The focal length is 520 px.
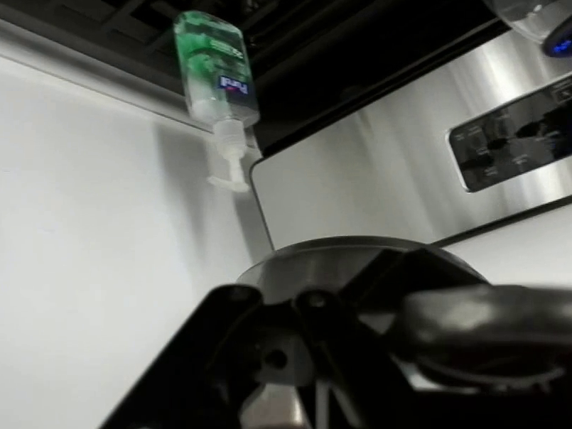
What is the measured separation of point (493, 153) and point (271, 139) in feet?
0.89

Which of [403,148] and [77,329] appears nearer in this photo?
[77,329]

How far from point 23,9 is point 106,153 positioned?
16.8 centimetres

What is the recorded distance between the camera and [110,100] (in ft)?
2.01

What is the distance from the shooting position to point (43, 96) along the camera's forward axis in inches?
21.47

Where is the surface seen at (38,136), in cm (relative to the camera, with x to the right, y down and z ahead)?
(-24.2, -7.7, 52.4)

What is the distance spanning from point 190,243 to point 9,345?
0.773ft

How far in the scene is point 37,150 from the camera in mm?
517

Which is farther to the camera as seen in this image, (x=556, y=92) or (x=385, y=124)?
(x=385, y=124)

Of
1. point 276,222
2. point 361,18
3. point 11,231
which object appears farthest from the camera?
point 276,222

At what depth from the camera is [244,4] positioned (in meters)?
0.50

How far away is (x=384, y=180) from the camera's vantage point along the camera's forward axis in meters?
0.57

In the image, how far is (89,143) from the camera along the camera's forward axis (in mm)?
567

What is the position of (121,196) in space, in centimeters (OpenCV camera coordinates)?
(-17.8, -2.0, 57.5)

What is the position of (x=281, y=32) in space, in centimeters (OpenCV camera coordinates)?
(-0.5, -19.2, 55.0)

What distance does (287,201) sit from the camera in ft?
2.06

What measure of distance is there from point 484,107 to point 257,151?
0.918 feet

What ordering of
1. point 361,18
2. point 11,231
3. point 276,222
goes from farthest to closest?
point 276,222, point 361,18, point 11,231

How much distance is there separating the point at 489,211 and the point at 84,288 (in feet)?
1.32

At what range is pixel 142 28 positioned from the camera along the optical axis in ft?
1.67

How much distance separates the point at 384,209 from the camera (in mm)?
574

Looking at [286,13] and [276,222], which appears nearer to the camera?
[286,13]

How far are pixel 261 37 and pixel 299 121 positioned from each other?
121 millimetres
